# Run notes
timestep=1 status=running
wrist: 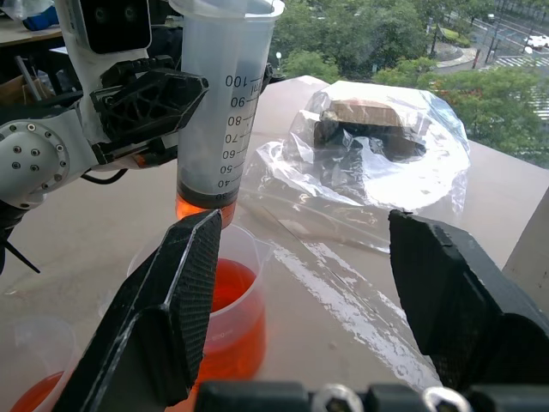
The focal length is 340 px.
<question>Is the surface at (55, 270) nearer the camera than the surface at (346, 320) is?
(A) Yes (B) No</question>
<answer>B</answer>
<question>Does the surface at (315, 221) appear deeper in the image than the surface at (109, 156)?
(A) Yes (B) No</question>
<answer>A</answer>
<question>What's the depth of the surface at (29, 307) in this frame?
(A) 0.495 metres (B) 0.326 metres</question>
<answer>B</answer>
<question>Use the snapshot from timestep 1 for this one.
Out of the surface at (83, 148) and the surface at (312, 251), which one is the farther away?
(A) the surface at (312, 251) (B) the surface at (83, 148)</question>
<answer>A</answer>
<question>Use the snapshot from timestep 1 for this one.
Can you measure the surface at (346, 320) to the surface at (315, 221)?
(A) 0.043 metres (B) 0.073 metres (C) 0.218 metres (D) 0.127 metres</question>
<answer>D</answer>
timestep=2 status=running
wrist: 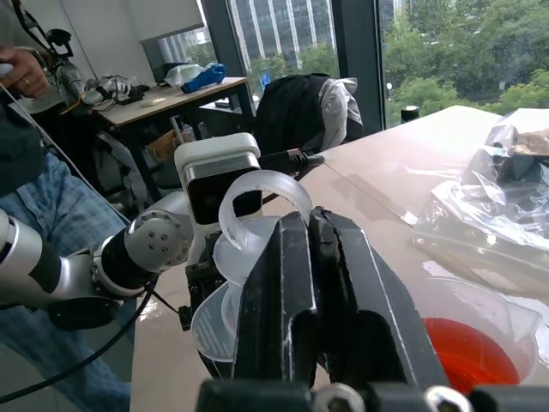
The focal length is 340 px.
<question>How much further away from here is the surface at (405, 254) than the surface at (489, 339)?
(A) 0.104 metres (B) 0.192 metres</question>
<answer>B</answer>
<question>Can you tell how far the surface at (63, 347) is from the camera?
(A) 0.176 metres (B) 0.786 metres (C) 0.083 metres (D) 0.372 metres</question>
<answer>B</answer>
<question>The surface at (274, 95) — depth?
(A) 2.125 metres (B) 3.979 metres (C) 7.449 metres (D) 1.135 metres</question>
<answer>D</answer>
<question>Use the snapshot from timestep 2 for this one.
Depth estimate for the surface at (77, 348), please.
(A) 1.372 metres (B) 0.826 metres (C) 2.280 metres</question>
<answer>B</answer>
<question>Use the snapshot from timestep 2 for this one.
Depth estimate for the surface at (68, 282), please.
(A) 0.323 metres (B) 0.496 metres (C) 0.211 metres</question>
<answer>A</answer>
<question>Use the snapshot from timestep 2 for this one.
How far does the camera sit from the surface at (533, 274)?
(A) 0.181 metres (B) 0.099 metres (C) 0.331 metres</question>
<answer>C</answer>
